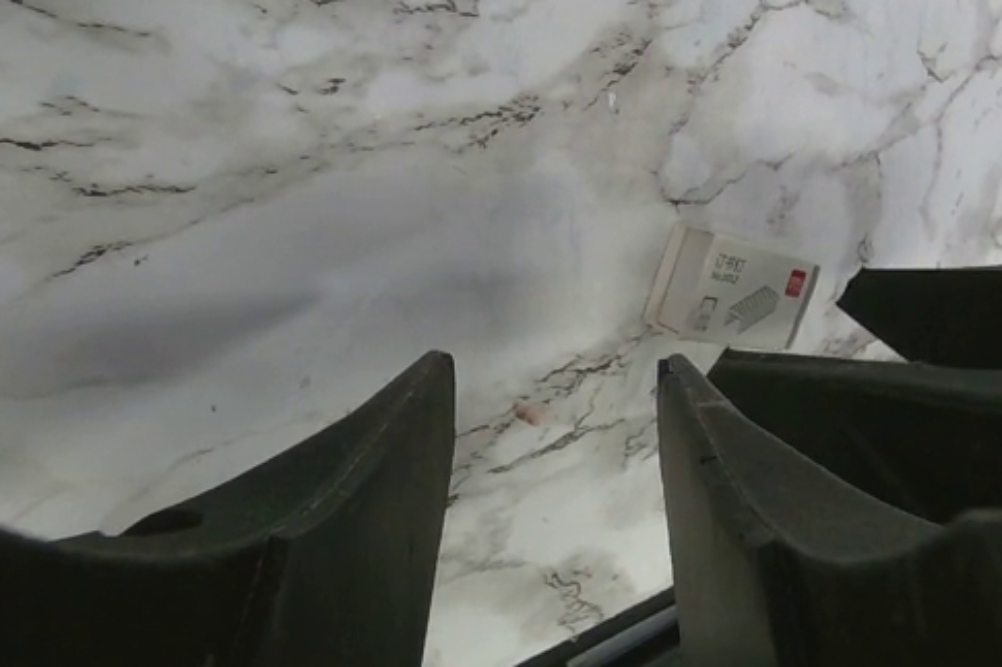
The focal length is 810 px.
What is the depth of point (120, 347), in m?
0.141
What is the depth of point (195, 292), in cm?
14.7
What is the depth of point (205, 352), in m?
0.152
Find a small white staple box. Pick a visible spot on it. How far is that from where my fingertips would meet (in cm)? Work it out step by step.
Where the fingertips would meet: pixel (555, 370), depth ≈ 14.9 cm
Small white staple box: pixel (724, 290), depth ≈ 22.7 cm
Ahead = object depth − fingertip depth = 22.7 − 14.9 = 7.8 cm
Right of the fingertips ≈ 4.4 cm
Down from the fingertips ≈ -1.3 cm
Distance = √(ahead² + right² + down²) = √(7.8² + 4.4² + (-1.3)²) = 9.0 cm
